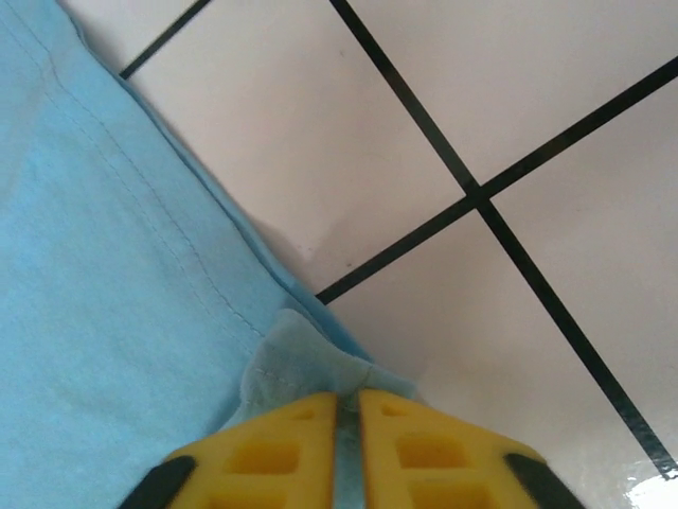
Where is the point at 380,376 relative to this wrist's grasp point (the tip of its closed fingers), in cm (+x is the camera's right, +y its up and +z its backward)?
(0.8, 0.5, -1.0)

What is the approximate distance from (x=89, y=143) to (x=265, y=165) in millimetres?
69

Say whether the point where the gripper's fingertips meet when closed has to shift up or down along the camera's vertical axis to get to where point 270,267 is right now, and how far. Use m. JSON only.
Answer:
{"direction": "up", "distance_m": 0.032}

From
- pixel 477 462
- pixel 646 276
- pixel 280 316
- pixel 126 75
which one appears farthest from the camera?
pixel 126 75

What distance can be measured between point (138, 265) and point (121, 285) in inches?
0.40

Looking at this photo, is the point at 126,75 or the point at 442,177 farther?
the point at 126,75

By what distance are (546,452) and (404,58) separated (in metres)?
0.106

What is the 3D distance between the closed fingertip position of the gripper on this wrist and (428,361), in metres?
0.027

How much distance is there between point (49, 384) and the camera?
150 millimetres

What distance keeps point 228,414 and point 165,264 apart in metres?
0.051

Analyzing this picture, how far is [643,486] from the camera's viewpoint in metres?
0.094

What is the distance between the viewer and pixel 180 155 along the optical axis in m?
0.132

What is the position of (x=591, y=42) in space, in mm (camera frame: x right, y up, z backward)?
(61, 52, -99)

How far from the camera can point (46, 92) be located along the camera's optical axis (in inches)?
5.86

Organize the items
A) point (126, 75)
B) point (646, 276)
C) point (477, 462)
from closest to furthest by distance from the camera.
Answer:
point (477, 462) → point (646, 276) → point (126, 75)

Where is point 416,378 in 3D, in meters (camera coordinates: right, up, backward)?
(0.020, -0.031, -0.109)

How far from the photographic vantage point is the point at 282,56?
0.123 meters

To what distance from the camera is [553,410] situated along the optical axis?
3.92 inches

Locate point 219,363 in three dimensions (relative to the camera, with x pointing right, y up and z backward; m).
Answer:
(-0.037, -0.032, -0.128)

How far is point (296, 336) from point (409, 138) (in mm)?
61

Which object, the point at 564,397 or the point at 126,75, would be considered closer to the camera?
the point at 564,397

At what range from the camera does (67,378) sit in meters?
0.147

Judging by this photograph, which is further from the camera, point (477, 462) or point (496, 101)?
point (496, 101)

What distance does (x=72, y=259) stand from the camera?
14.8 centimetres

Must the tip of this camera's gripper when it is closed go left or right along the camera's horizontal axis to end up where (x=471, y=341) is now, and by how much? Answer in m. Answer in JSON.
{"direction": "right", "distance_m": 0.032}

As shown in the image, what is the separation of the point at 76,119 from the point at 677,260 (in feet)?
0.598

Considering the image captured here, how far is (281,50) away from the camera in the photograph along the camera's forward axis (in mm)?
123
